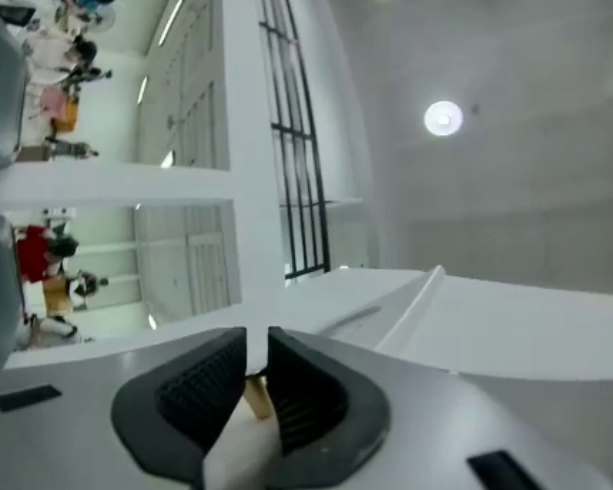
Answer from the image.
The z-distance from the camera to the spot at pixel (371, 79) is 3.30 m.
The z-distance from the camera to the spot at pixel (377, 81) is 3.27 m.
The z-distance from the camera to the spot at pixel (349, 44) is 3.28 m.
